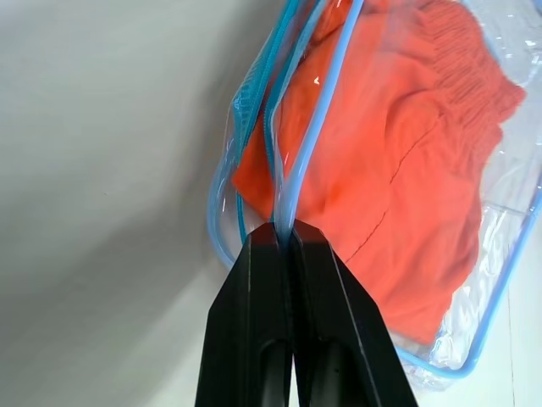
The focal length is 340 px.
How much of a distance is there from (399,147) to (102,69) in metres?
0.136

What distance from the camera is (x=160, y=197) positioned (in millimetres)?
124

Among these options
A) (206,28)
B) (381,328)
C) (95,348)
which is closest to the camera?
(381,328)

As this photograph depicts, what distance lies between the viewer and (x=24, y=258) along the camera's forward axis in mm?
99

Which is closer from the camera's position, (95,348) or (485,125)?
(95,348)

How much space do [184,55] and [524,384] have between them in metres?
0.343

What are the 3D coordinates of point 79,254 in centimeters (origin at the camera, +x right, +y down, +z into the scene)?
(-6.0, 1.7, 10.7)

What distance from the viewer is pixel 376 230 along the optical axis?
15.2 centimetres

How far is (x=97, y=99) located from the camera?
117mm

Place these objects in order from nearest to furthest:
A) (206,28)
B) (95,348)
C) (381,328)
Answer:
1. (381,328)
2. (95,348)
3. (206,28)

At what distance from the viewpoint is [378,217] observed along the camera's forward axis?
0.500 ft

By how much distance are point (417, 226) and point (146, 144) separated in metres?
0.138

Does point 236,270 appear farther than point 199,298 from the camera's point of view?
No

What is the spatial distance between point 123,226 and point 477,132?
8.44 inches

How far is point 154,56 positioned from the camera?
131 millimetres

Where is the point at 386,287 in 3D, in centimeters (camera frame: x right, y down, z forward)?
(5.8, 4.1, 16.3)

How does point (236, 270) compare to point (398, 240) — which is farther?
point (398, 240)

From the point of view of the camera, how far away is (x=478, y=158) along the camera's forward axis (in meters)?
0.212

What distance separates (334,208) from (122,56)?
0.099m

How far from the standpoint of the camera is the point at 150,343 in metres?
0.116

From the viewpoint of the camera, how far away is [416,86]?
0.180 meters

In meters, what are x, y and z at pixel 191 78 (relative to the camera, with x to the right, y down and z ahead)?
(-0.031, -0.052, 0.138)

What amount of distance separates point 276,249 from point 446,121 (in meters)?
0.167
